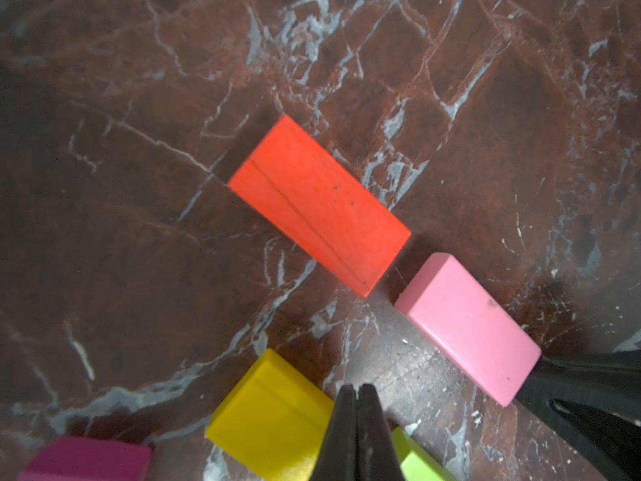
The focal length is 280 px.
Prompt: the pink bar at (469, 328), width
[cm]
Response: 2.9 cm.

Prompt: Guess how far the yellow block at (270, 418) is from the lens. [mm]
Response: 94 mm.

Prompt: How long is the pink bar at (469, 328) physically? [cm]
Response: 6.3 cm.

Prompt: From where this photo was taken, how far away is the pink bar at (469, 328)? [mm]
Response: 110 mm.

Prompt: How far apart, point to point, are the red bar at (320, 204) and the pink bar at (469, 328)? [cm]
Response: 7.4 cm.

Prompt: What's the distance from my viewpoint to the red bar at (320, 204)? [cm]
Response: 9.5 cm.

